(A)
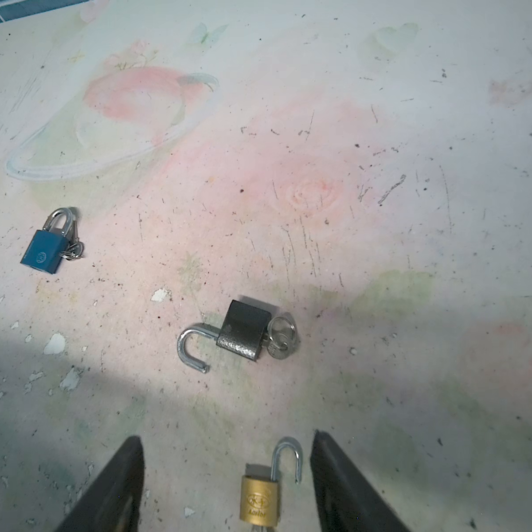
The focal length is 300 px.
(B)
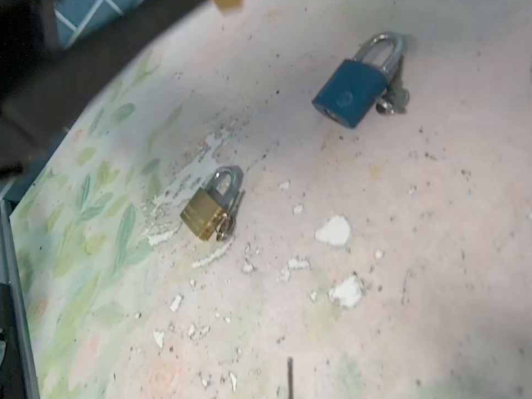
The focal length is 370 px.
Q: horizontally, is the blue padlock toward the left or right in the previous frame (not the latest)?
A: left
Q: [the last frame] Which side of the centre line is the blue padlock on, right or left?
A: right
